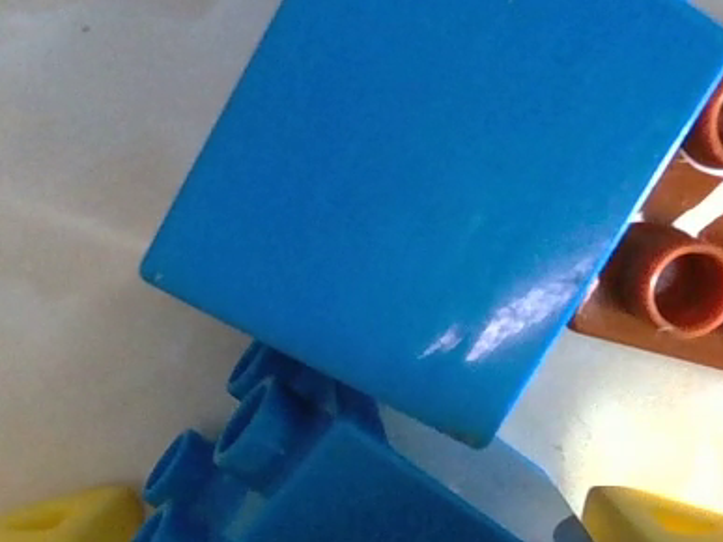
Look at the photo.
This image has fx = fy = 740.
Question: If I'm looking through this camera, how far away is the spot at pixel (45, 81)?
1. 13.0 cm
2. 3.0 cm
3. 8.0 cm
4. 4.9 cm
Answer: 3.

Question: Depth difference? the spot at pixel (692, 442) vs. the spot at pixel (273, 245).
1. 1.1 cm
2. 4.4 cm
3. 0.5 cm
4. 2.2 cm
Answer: 2.

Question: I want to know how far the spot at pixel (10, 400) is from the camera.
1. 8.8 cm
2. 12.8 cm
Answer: 1.

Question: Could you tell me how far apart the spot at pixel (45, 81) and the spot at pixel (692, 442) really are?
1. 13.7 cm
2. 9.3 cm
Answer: 2.

